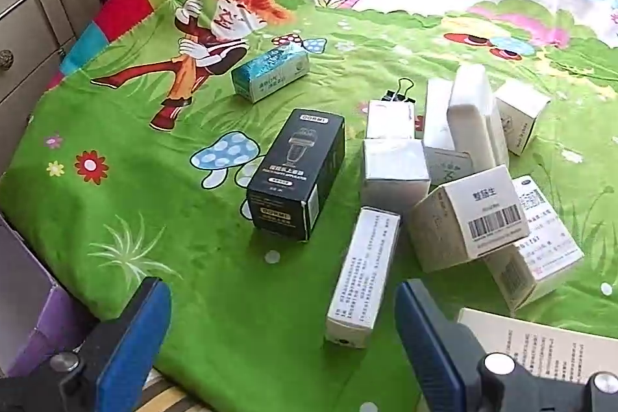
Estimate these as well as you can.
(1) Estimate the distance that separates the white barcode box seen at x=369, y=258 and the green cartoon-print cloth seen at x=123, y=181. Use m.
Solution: 0.206 m
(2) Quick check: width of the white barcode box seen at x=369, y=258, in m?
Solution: 0.024 m
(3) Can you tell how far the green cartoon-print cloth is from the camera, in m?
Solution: 0.307 m
